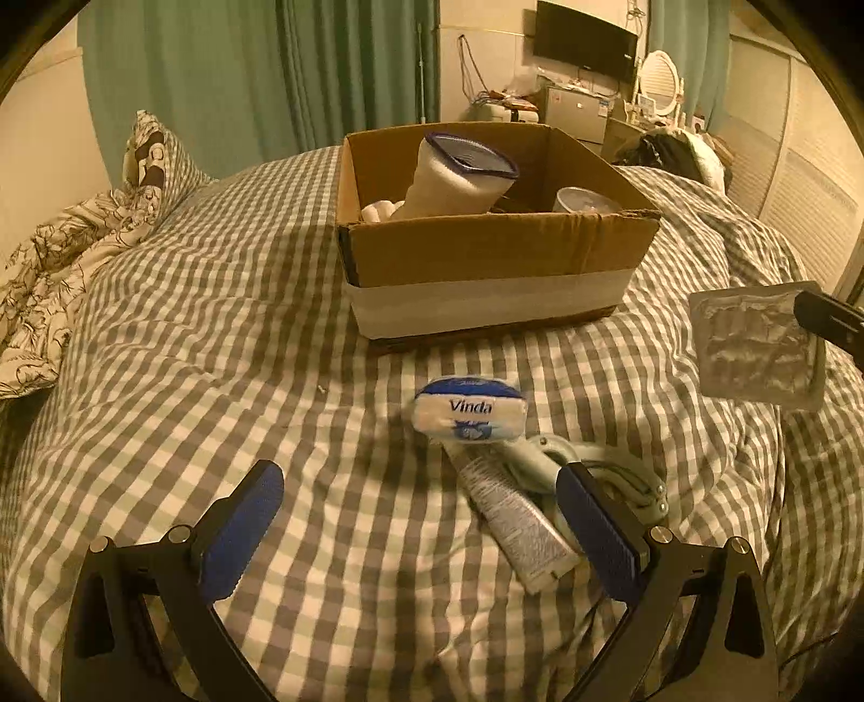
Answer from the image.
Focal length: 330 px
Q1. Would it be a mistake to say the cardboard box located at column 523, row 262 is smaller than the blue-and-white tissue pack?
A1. Yes.

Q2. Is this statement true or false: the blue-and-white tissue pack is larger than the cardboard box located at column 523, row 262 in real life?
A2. False.

